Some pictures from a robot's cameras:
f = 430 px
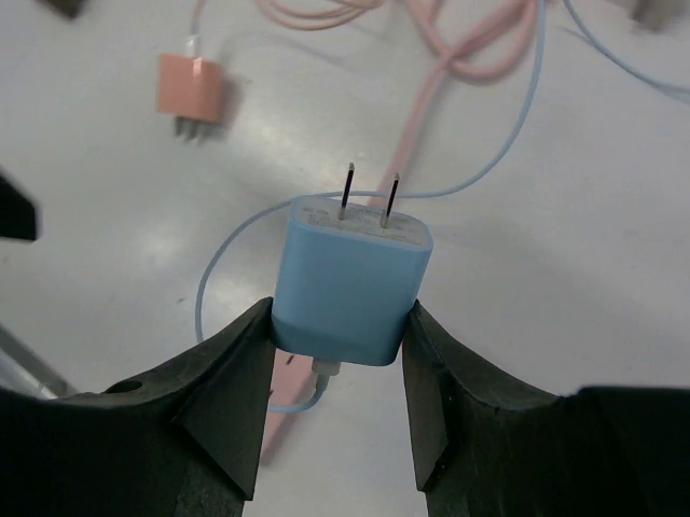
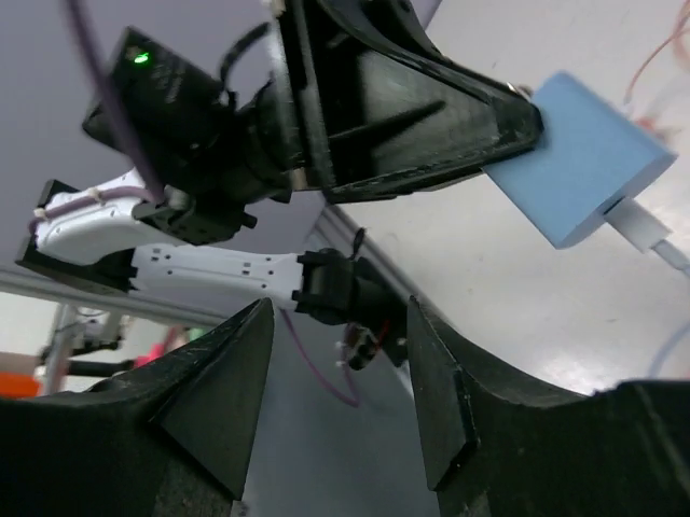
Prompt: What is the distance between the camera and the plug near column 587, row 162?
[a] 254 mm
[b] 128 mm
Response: [b]

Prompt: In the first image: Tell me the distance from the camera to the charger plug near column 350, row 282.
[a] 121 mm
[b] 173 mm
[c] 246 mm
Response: [a]

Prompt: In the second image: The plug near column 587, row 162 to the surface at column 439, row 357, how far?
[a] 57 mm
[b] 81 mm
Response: [b]

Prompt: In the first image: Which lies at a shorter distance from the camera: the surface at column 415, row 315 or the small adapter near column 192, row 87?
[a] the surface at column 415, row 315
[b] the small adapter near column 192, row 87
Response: [a]

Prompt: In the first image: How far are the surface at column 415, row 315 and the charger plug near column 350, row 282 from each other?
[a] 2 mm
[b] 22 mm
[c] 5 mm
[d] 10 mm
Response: [b]

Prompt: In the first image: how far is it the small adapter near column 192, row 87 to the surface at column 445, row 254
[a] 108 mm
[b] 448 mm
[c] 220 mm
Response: [c]

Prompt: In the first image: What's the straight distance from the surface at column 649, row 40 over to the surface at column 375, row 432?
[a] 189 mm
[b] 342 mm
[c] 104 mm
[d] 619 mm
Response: [b]

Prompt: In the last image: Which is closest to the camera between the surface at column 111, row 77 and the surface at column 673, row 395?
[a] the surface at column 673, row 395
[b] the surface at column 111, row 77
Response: [a]

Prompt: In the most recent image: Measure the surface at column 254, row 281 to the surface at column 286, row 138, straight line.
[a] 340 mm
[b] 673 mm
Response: [a]

